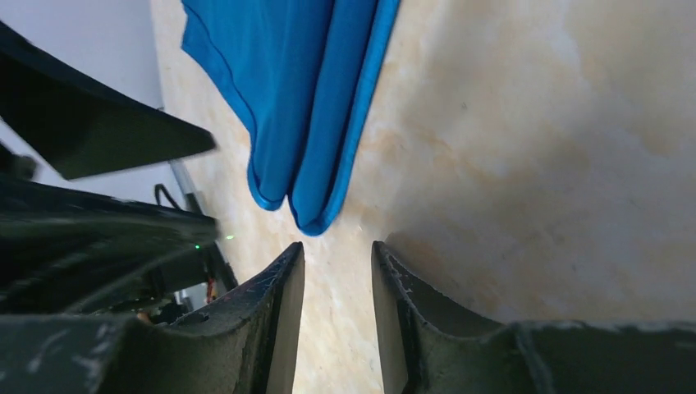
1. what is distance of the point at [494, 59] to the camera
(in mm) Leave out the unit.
89
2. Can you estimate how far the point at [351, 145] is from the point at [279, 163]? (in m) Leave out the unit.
0.043
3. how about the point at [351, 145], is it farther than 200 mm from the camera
No.
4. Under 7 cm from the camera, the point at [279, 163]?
No.
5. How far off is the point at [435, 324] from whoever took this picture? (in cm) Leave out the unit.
6.9
